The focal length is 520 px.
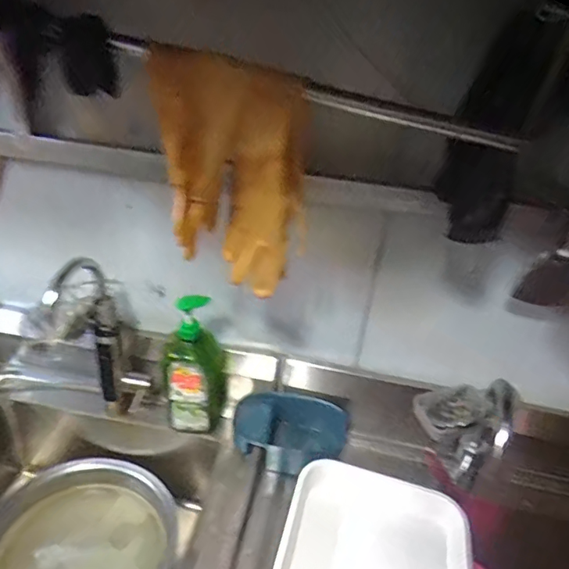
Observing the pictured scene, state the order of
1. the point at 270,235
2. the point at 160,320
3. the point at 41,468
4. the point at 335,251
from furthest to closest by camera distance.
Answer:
the point at 41,468 > the point at 160,320 > the point at 335,251 > the point at 270,235

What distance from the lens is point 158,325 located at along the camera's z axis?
1.027m

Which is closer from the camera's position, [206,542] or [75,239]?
[206,542]

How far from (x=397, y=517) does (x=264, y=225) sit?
1.287 ft

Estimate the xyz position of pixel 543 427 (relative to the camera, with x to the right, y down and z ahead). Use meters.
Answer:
(0.483, 0.266, 0.962)

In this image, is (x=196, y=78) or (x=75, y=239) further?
(x=75, y=239)

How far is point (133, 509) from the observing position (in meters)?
1.029

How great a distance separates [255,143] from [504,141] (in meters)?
0.269

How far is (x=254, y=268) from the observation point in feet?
2.176

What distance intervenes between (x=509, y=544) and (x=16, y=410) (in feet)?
3.370

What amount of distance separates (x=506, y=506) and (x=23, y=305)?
1.048 m

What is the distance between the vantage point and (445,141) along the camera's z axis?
0.594 meters

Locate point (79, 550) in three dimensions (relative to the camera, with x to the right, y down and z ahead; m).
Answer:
(-0.377, 0.489, 0.950)

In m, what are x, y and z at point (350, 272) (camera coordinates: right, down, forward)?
(0.122, -0.022, 0.954)

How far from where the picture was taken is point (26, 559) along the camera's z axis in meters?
0.928

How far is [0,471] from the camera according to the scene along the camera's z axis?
112.9 cm

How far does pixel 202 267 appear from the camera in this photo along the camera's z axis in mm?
938

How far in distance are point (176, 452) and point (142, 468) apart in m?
0.075

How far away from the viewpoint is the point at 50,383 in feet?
3.496

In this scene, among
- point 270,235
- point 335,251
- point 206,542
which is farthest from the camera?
point 335,251

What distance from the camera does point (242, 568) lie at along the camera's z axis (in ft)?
2.541

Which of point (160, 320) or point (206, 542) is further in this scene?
point (160, 320)

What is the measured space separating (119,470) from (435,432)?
0.634 m
